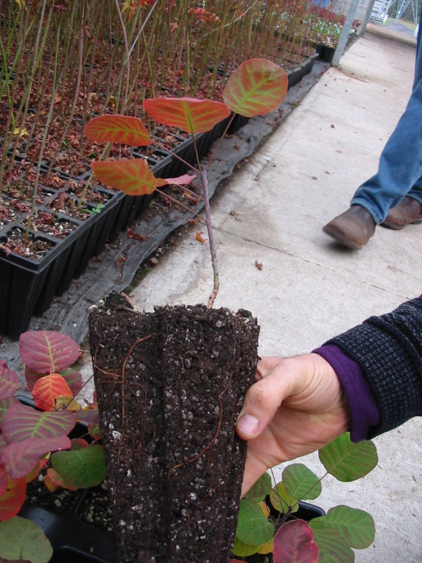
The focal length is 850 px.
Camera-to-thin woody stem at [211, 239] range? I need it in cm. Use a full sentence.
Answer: Measured from the camera, the thin woody stem at [211, 239] is 85.6 centimeters away.
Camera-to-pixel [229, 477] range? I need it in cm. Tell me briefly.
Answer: Measured from the camera, pixel [229, 477] is 83.6 centimeters away.
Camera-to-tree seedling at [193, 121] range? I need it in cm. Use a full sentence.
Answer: Measured from the camera, the tree seedling at [193, 121] is 79.6 centimeters away.
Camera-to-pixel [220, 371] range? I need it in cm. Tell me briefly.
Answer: Measured from the camera, pixel [220, 371] is 80.9 centimeters away.
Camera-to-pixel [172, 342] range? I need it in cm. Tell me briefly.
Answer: Measured from the camera, pixel [172, 342] is 80.8 centimeters away.
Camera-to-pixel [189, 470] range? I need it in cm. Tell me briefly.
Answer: Measured from the camera, pixel [189, 470] is 80.1 centimeters away.
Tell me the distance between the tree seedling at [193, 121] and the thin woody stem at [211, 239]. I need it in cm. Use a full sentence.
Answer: The direct distance between the tree seedling at [193, 121] and the thin woody stem at [211, 239] works out to 12.4 centimeters.
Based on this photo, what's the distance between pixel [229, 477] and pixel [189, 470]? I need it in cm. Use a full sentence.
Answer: Taking depth into account, pixel [229, 477] and pixel [189, 470] are 5.4 centimeters apart.
